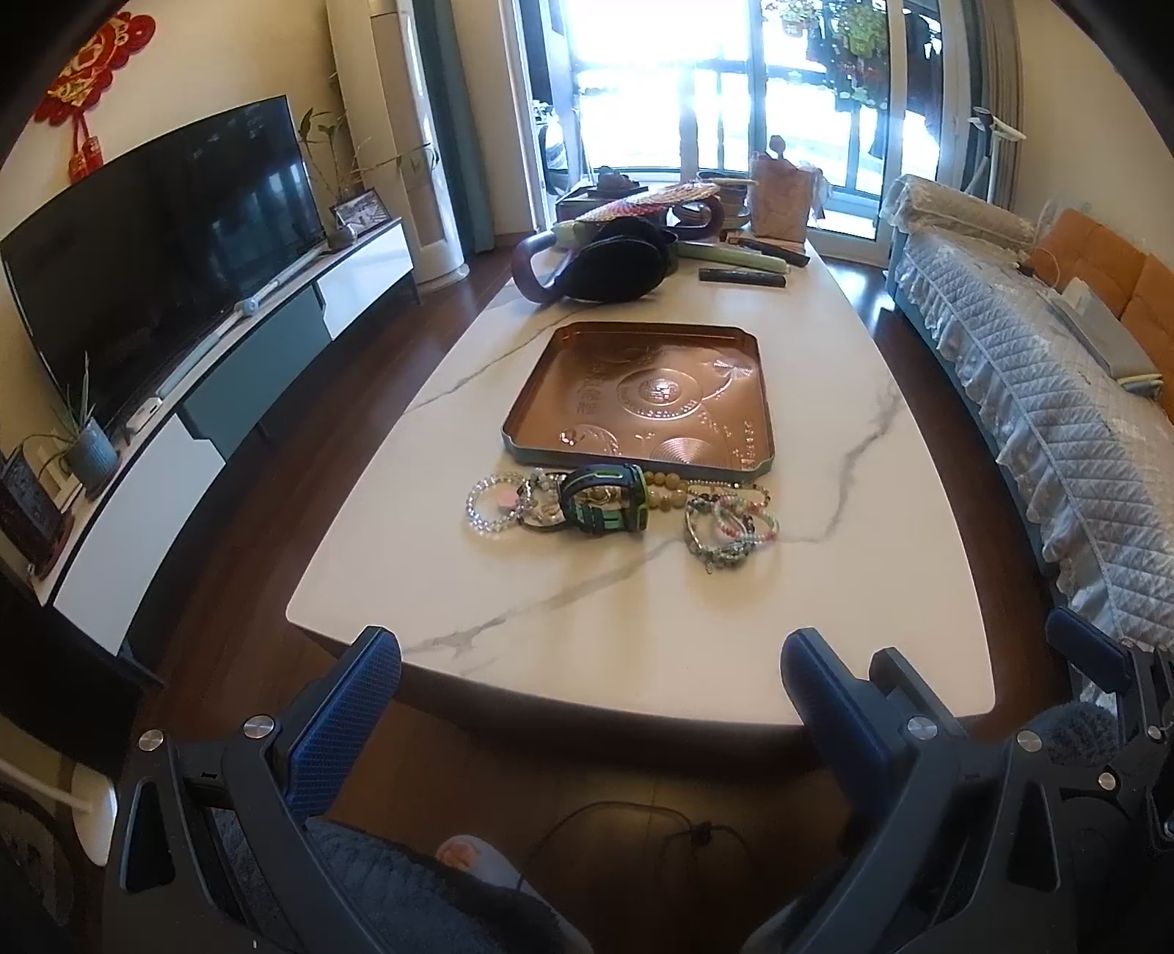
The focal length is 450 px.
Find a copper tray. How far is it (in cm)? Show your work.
Location: (674, 398)
Opposite edges: (521, 391), (767, 406)
Apparent span = √((767 − 521)² + (406 − 391)²) = 246 px
Real span ≈ 26.4 cm
Depth = focal length × real span / apparent span = 450 × 26.4 / 246 = 48.3 cm
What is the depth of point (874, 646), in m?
0.266
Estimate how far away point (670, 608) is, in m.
0.308
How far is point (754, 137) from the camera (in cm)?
157.3
